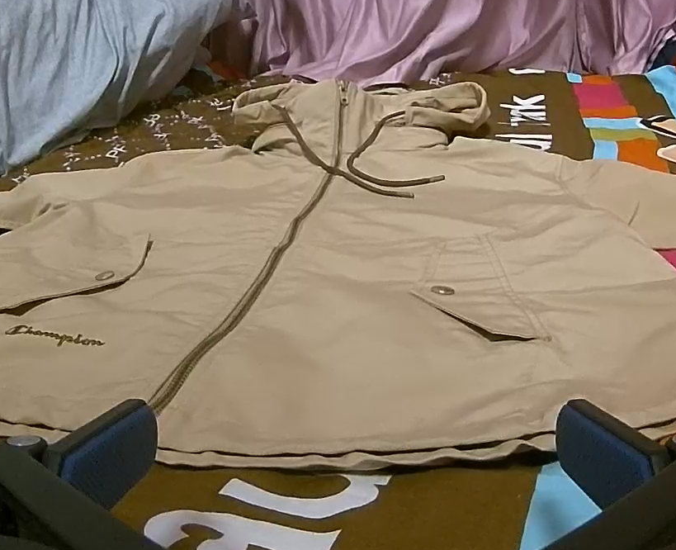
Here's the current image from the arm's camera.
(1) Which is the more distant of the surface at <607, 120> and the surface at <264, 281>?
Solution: surface at <607, 120>
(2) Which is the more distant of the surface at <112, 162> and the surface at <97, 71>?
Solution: surface at <97, 71>
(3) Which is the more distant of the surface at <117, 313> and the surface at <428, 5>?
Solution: surface at <428, 5>
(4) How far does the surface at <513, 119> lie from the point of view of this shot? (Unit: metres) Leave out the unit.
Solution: 0.804
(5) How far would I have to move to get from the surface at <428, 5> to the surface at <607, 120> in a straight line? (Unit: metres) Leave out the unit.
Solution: 0.458
